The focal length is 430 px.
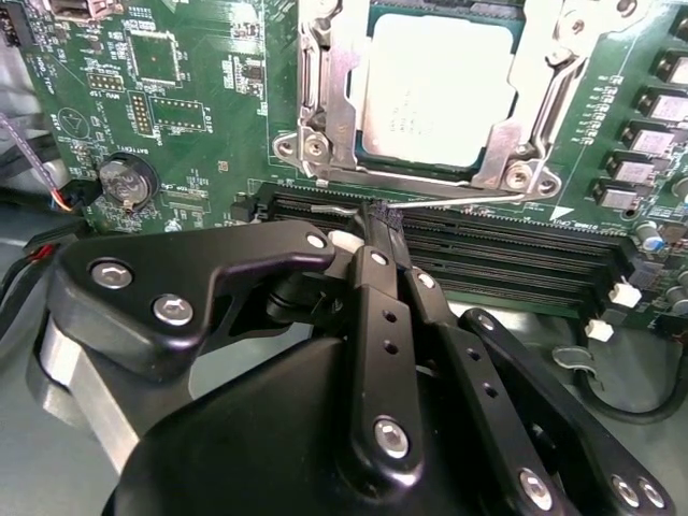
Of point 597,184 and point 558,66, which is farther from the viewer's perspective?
point 597,184

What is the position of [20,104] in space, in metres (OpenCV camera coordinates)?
(-0.140, -0.065, 0.182)

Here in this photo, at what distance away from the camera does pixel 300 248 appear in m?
0.108

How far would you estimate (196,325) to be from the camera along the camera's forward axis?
72mm

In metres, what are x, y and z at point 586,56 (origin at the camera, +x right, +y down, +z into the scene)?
(0.068, -0.056, 0.118)

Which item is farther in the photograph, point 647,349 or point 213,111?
point 647,349

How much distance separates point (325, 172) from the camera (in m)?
0.155

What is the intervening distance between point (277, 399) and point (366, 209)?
90 millimetres

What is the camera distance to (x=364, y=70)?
127 mm

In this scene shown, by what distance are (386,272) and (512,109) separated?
64mm

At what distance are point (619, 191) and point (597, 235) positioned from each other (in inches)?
0.93

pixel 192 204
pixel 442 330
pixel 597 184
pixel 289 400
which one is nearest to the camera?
pixel 289 400

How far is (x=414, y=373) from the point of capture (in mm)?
81

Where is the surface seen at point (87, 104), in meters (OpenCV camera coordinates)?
(-0.095, -0.056, 0.157)

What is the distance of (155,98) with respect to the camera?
5.95 inches

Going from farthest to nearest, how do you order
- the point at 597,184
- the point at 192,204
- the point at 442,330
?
1. the point at 192,204
2. the point at 597,184
3. the point at 442,330

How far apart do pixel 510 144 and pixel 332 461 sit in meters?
0.112

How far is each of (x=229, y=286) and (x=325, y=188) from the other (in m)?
0.080

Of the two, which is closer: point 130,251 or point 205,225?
point 130,251

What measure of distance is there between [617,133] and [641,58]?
0.023 meters

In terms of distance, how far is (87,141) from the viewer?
0.551ft

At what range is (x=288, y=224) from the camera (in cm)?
11.5

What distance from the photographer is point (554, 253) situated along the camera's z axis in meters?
0.164
